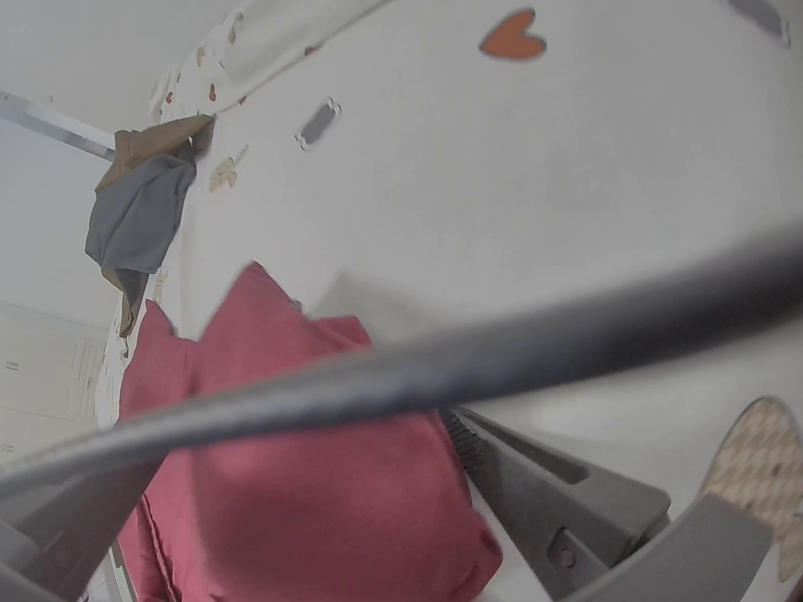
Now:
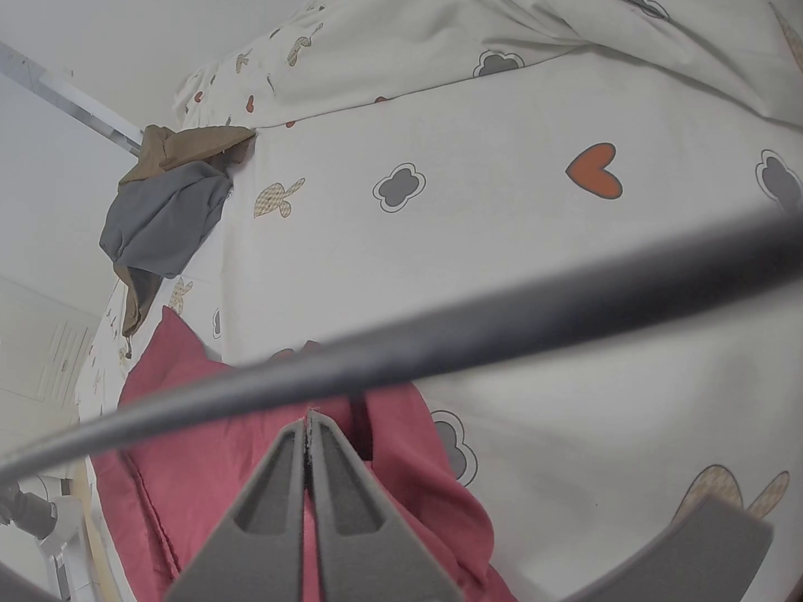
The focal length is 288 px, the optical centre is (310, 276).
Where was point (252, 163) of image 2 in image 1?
[212, 146]
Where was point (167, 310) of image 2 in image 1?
[149, 303]
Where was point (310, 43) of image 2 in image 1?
[243, 16]
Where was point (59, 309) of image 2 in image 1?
[77, 329]
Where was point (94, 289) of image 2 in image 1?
[108, 304]
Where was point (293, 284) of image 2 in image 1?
[234, 248]
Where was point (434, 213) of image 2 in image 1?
[347, 137]
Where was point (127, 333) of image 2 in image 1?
[124, 334]
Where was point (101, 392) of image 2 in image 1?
[111, 397]
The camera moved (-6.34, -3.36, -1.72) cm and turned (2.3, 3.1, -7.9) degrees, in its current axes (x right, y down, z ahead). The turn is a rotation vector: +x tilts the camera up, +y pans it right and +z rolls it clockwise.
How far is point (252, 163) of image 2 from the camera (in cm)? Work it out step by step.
In image 1: (212, 146)
Lens distortion: too large to triangulate
Depth by eye ≈ 47.6 cm
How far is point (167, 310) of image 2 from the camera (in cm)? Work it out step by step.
In image 1: (149, 303)
Lens distortion: too large to triangulate
Depth by eye ≈ 45.7 cm
